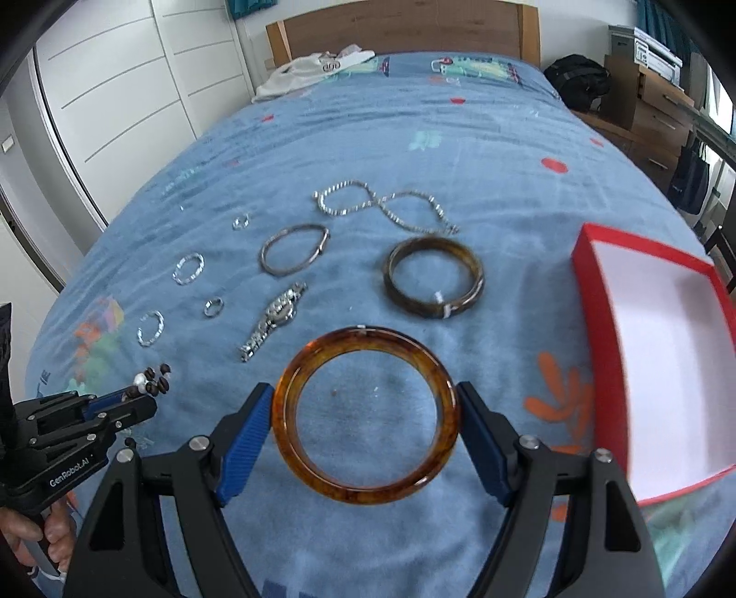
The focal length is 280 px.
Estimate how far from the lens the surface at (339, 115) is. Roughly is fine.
Its depth is about 516 millimetres.

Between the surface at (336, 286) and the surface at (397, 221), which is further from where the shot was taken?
The surface at (397, 221) lies farther out.

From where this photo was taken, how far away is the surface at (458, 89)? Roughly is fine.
Close to 625 millimetres.

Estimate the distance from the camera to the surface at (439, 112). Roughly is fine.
That's 466 millimetres.

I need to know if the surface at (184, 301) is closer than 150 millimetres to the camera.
No.

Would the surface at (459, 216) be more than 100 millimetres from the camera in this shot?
Yes.

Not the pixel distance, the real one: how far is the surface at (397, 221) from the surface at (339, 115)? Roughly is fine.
roughly 446 millimetres

